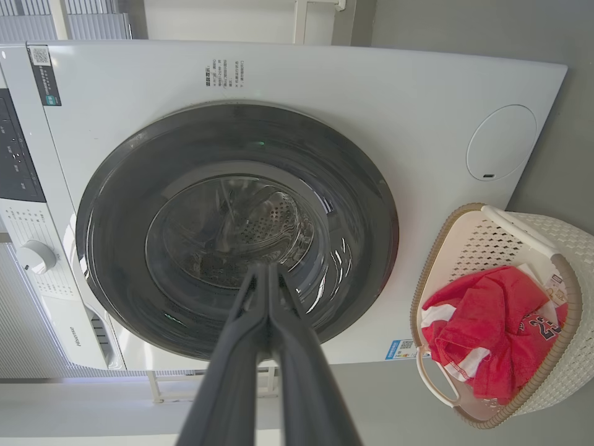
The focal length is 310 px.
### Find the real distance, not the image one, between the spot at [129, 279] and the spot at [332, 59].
Approx. 402 millimeters.

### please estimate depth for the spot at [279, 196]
Approx. 445 millimeters.

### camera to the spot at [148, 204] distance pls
Approx. 359 millimeters.

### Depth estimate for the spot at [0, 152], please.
Approx. 319 millimeters.

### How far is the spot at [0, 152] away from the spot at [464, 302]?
Approx. 662 millimeters.

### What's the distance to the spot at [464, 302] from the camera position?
Approx. 456 millimeters.

